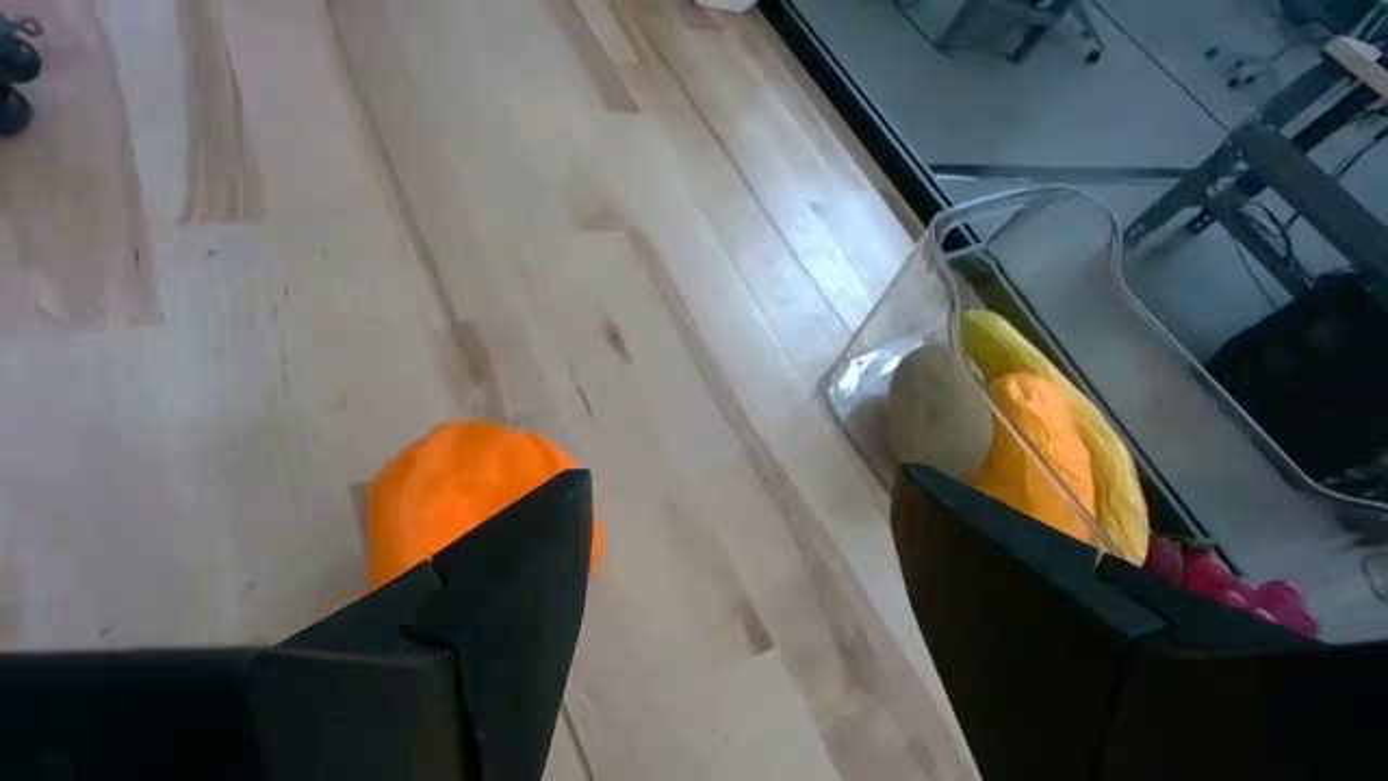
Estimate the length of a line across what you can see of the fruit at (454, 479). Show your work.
True span ≈ 5.6 cm
Endpoints: (368, 532), (533, 432)
Span in the image = sqrt((533 - 368)^2 + (532 - 432)^2) = 193 px
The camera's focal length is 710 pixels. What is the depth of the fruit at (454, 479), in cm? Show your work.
Distance from the camera = focal length * true span / span in the image = 710 * 5.6 / 193 = 20.6 cm
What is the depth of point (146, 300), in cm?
25.8
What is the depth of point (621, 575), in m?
0.271
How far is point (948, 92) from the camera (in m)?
2.802
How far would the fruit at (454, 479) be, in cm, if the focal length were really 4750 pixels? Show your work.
Distance from the camera = focal length * true span / span in the image = 4750 * 5.6 / 193 = 137.8 cm
